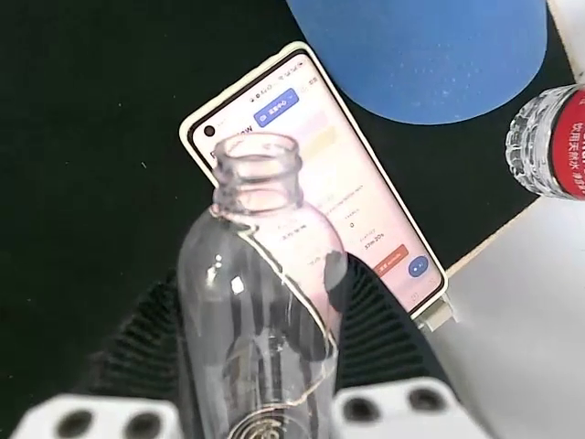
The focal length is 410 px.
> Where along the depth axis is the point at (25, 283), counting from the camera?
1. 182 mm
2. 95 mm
1.
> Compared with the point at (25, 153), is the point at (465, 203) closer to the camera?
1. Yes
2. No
2.
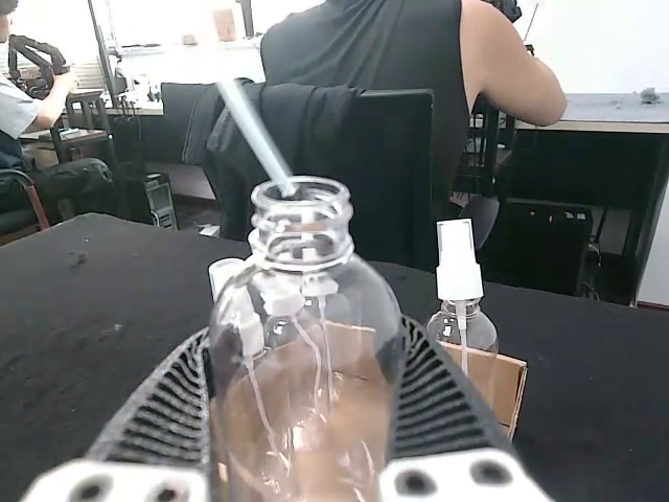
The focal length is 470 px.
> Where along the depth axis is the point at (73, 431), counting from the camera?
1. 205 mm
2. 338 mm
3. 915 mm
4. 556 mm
2.
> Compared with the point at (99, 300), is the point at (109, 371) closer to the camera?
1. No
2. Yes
2.
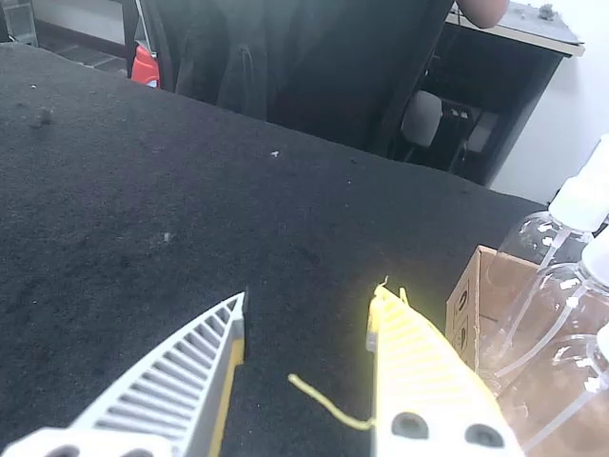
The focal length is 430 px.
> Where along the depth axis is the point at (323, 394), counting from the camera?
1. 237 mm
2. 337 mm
1.
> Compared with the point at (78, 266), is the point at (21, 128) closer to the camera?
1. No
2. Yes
1.
